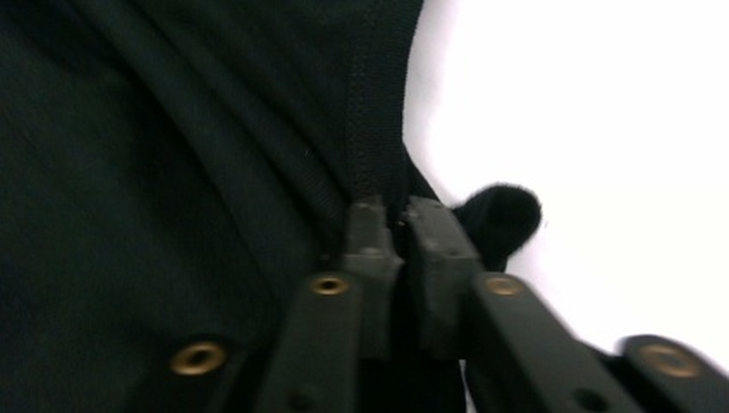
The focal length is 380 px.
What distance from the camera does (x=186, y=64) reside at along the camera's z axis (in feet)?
0.398

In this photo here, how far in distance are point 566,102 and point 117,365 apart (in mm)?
177

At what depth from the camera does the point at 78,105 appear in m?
0.121

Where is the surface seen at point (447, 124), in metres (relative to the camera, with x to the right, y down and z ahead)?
(0.032, -0.031, 0.145)

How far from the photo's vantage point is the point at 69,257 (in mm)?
115

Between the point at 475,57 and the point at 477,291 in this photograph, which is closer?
the point at 477,291

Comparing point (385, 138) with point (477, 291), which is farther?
point (385, 138)

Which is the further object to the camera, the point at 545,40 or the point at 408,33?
the point at 545,40

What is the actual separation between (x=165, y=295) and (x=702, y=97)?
201mm

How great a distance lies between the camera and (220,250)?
0.376 ft

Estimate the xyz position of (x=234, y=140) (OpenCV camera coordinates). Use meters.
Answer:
(-0.040, -0.020, 0.115)

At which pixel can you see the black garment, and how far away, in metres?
[172, 172], 0.121 metres

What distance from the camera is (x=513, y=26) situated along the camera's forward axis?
15.0cm

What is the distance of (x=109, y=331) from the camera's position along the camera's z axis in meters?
0.110

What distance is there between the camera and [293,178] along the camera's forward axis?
11.3cm

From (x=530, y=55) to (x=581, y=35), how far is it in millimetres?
23

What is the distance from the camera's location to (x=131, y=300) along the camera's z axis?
0.110 meters

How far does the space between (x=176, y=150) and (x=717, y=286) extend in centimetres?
19.2
